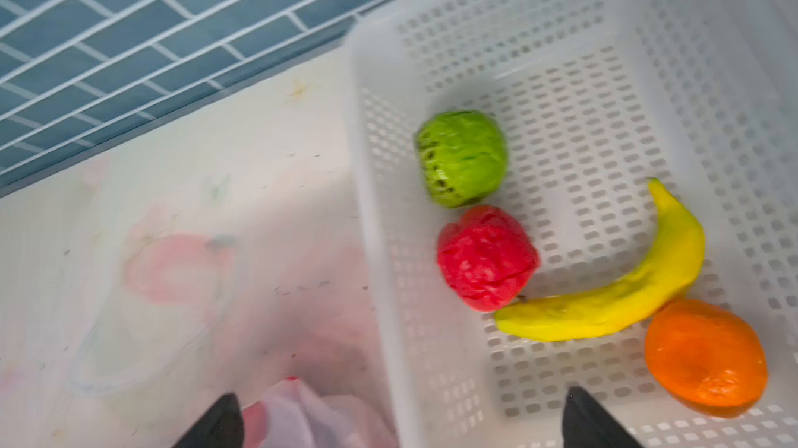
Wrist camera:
Suppose another picture is butted against this photo's left edge. Is the orange at (704, 355) nearer that shared border than the opposite edge? Format: JSON
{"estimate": "no"}
Suppose a bug flipped the camera feed horizontally. Would the banana at (618, 298) then show up to the right or left of the green fruit at (461, 157)? Format: JSON
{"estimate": "left"}
Suppose a gust pushed the orange at (704, 355) rightward in the camera's view. Would that bring it nearer to the strawberry at (486, 256) side to side? Format: JSON
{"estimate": "no"}
Which side of the green fruit at (461, 157), left or right in the camera view, faces away from the banana at (618, 298)? Format: JSON
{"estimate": "left"}
